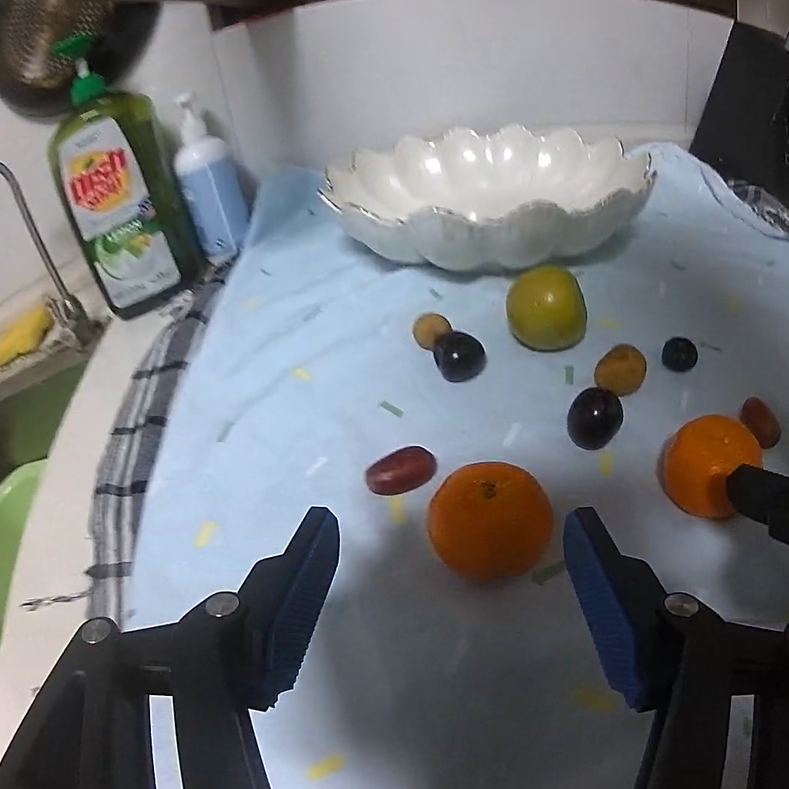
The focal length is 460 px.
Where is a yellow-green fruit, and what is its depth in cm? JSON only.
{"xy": [545, 305], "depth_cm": 24.1}
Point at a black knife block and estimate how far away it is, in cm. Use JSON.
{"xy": [754, 105], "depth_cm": 36.9}
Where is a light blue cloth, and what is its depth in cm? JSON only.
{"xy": [449, 708], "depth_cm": 13.0}
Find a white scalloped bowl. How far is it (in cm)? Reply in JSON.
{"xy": [470, 224], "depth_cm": 26.5}
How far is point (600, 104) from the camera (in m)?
0.483
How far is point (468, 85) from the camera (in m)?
0.435
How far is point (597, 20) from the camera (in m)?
0.400
